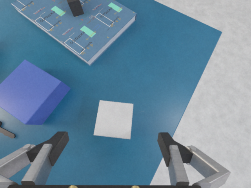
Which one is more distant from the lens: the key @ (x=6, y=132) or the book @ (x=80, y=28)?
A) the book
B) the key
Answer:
A
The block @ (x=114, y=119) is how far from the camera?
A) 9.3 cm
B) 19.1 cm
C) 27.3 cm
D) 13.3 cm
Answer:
D
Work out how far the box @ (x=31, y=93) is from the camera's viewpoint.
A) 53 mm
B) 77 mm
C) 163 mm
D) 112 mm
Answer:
C
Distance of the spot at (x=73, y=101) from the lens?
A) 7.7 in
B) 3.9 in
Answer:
A
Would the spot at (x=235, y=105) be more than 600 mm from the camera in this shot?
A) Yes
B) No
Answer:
A
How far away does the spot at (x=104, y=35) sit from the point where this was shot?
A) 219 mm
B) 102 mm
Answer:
A
